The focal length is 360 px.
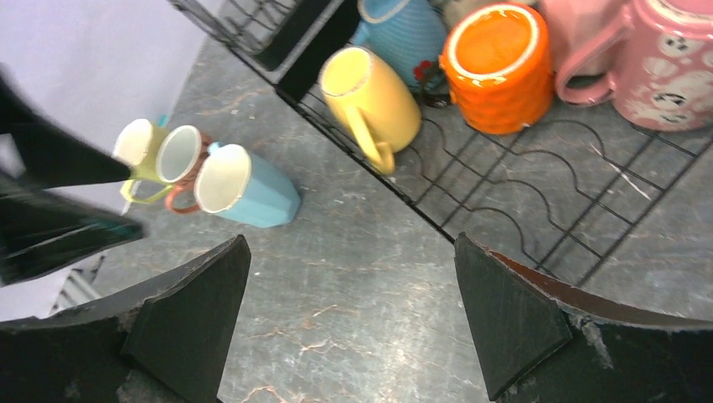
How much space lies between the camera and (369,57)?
1.094 feet

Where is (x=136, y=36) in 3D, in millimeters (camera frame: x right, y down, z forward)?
(-423, -323, 698)

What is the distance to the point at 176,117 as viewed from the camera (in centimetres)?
69.4

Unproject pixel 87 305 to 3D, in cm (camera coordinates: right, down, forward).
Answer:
(-5.9, 2.3, 7.9)

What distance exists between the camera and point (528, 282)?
0.304 feet

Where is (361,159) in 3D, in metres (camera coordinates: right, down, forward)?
(0.009, -0.054, 0.458)

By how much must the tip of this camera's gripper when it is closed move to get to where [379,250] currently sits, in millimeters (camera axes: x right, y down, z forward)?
(30, 37, 263)

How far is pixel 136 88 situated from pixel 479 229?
0.71 metres

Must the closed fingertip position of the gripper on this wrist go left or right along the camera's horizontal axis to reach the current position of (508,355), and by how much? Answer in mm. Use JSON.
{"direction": "right", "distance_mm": 43}

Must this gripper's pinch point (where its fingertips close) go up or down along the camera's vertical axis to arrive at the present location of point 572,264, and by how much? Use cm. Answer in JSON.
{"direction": "down", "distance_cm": 3.7}

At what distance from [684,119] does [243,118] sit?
1.793 feet

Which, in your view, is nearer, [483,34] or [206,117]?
[483,34]

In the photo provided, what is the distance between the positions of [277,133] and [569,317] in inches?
20.39

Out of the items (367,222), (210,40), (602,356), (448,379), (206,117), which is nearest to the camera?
(602,356)

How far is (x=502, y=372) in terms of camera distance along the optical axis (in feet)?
0.33

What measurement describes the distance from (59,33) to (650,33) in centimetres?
80.1

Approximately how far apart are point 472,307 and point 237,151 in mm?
346

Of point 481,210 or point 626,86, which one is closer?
point 626,86

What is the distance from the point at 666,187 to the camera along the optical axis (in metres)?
0.29

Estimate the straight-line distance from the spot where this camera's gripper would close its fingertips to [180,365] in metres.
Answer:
0.08

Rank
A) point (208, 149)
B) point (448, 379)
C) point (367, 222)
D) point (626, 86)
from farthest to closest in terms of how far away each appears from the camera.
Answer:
point (208, 149) > point (367, 222) > point (448, 379) > point (626, 86)

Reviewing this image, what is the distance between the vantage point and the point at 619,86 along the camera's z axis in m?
0.29

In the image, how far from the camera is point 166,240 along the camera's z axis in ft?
1.97

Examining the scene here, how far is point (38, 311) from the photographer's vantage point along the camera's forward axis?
0.69m

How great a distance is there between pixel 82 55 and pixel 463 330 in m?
0.76

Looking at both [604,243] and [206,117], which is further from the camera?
[206,117]

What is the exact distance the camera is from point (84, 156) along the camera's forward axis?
306 mm
